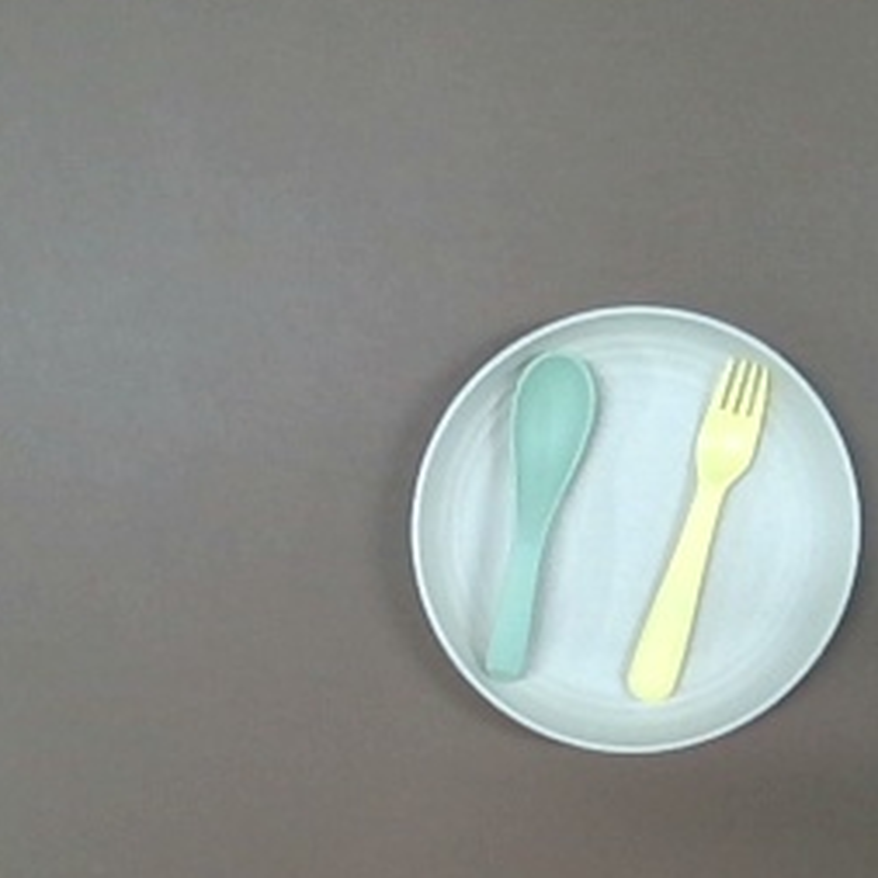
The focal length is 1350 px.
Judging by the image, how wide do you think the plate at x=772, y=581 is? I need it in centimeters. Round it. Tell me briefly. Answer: 20 cm
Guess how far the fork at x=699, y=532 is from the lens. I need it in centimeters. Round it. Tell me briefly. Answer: Roughly 62 cm from the viewpoint.
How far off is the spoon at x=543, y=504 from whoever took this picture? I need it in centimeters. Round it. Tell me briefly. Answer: Maybe 61 cm.
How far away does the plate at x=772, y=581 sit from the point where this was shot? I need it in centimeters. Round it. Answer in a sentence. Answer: The depth is 62 cm.
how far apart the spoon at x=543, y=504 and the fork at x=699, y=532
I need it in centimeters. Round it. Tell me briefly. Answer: Roughly 7 cm in a straight line.
